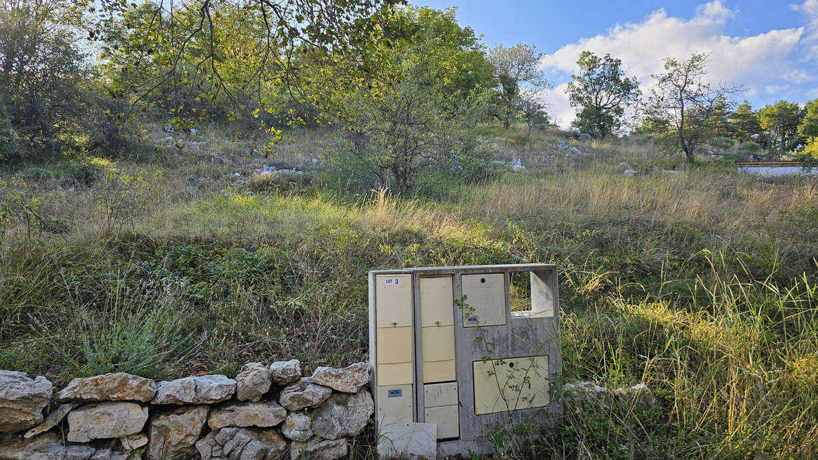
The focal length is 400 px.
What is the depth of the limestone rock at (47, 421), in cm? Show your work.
Endpoints: (28, 438), (72, 403)
Real span ≈ 33.9 cm
Span in the image = √((72 - 28)² + (438 - 403)²) = 56 px
Distance from the camera = focal length · real span / span in the image = 400 · 33.9 / 56 = 242.1 cm
